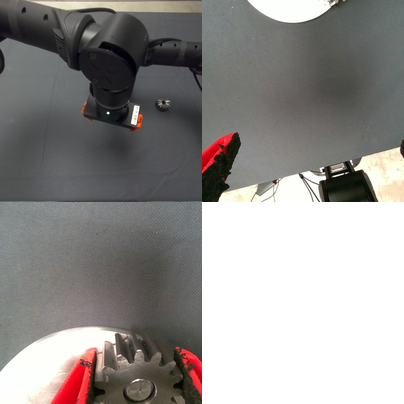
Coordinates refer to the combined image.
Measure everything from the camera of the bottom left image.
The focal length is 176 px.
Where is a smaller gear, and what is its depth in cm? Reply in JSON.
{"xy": [139, 385], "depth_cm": 7.9}
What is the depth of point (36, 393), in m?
0.109
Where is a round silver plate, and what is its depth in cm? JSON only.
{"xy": [41, 375], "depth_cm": 10.7}
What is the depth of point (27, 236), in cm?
9.3
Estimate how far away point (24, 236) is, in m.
0.093
